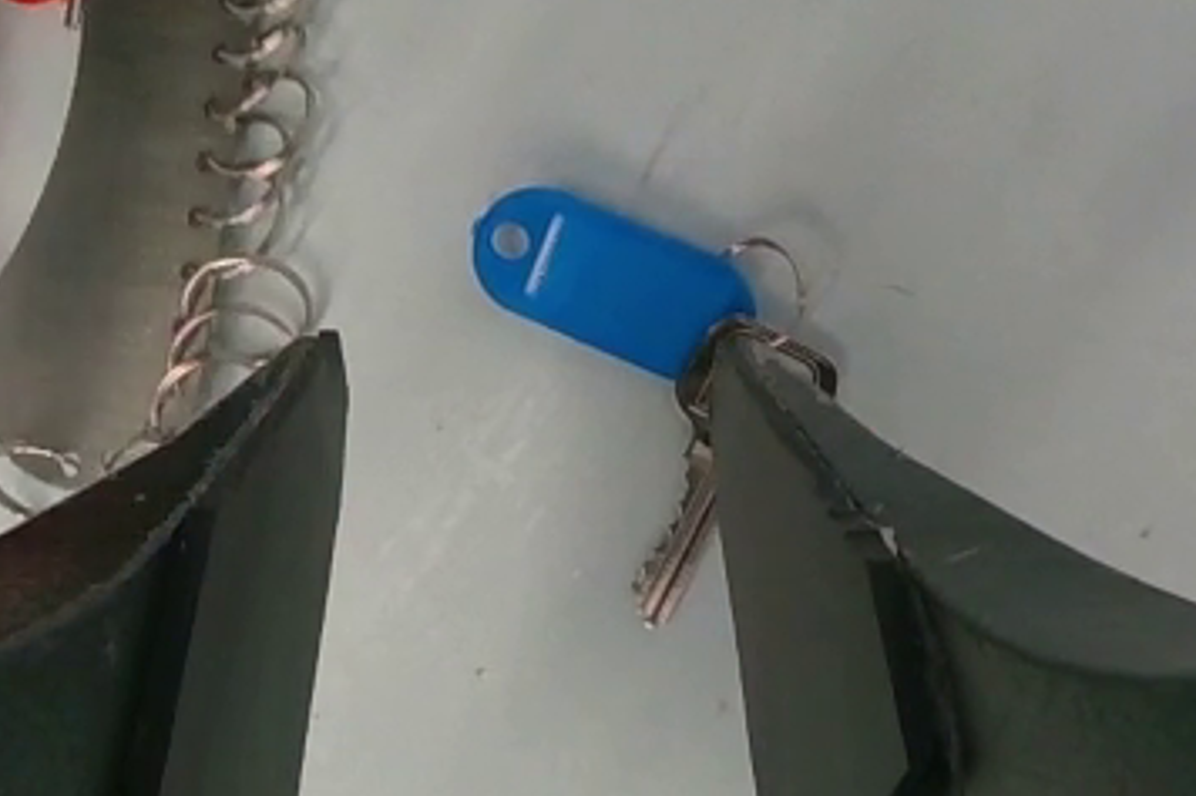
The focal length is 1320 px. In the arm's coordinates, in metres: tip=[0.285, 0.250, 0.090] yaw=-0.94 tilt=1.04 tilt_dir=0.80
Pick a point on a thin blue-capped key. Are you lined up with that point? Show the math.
Thin blue-capped key: at (623, 287)
Going straight down, the gripper lands at: (642, 373)
Error right in the image ≈ -0.003 m
Error up in the image ≈ 0.013 m
Image right, in the arm's axes = (cos(yaw), sin(yaw)) = (cos(-0.94), sin(-0.94)) = (0.590, -0.808)
Image up, in the arm's axes = (-sin(yaw), cos(yaw)) = (0.808, 0.590)
Move = error right * image right + error up * image up = -0.003 * (0.590, -0.808) + 0.013 * (0.808, 0.590) = (0.009, 0.010) m
Goal = tip + move = (0.285, 0.250) + (0.009, 0.010) = (0.294, 0.260) m
Distance to move = sqrt(0.009^2 + 0.010^2) = 0.013 m
Lined up (within 0.02 m)? 0.013 < 0.02, so yes
